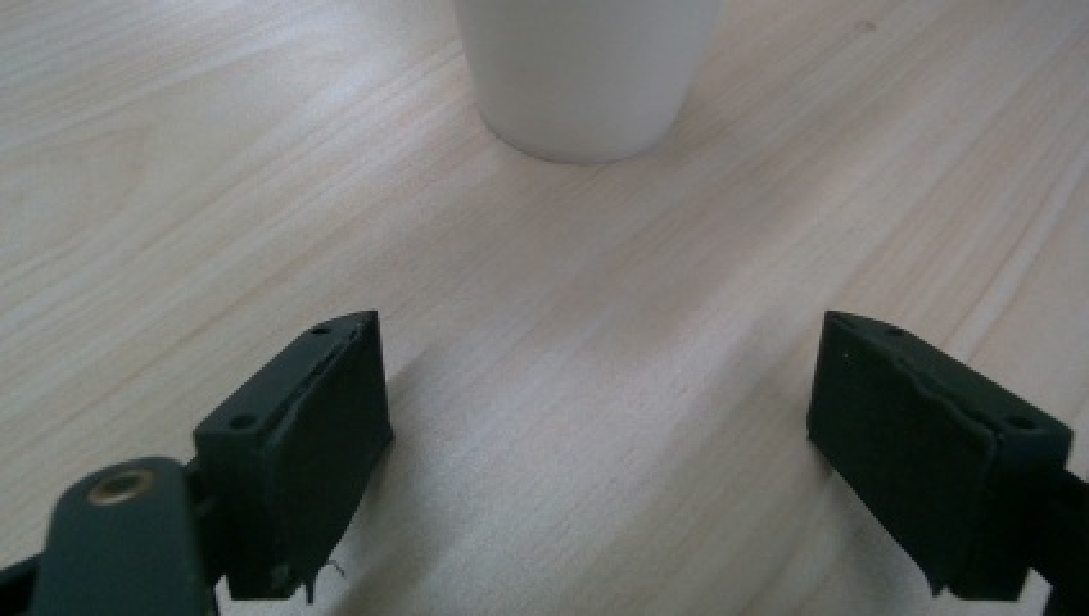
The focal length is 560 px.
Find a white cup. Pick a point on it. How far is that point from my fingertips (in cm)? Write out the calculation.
Where the fingertips would meet: at (592, 345), depth ≈ 11.4 cm
White cup: at (584, 65), depth ≈ 11.0 cm
Ahead = object depth − fingertip depth = 11.0 − 11.4 = -0.4 cm
Right of the fingertips ≈ -0.2 cm
Down from the fingertips ≈ -5.5 cm
Straight-line distance = √(ahead² + right² + down²) = √((-0.4)² + (-0.2)² + (-5.5)²) = 5.5 cm
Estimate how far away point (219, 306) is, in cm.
11.6
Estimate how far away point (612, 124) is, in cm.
12.5
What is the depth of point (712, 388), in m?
0.108
